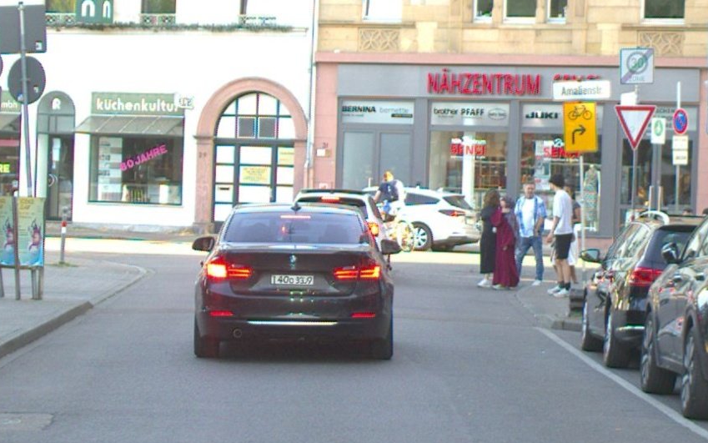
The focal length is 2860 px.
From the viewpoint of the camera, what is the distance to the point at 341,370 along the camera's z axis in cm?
2490

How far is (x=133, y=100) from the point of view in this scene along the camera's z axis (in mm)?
73618

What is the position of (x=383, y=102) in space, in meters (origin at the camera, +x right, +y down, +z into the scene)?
(0.73, -2.95, 71.01)

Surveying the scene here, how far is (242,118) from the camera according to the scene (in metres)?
72.6

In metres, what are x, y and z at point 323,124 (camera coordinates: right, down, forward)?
(-0.77, -2.42, 71.57)

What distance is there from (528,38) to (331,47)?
5227 mm

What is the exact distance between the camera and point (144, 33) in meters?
73.5

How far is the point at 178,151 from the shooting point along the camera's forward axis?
73.0m

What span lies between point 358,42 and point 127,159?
723 cm

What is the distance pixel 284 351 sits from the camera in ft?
89.6

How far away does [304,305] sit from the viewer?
81.1 feet

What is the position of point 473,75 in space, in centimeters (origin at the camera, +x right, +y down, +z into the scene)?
(292, -354, 6983)

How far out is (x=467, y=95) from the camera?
69922 mm

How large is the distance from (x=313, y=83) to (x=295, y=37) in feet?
4.06

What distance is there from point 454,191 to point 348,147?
603 centimetres

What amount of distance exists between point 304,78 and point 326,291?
47165 millimetres

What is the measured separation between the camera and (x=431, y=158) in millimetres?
70687

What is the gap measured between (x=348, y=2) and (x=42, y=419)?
52014mm
